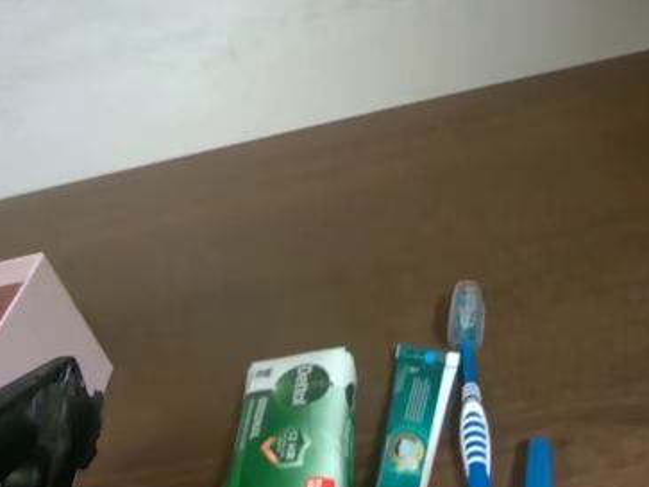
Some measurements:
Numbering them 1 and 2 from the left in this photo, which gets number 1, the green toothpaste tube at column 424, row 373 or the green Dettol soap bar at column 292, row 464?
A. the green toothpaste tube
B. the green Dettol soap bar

B.

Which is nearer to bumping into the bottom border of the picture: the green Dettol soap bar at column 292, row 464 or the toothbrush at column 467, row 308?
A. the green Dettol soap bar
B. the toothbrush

A.

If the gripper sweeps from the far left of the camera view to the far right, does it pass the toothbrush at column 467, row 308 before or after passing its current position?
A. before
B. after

B.

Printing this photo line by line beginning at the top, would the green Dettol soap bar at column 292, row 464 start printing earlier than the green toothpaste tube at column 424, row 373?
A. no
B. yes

A.

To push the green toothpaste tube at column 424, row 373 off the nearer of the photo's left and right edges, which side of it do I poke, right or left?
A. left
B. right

A.

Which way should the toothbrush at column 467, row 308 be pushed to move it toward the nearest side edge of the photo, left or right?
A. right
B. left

A.

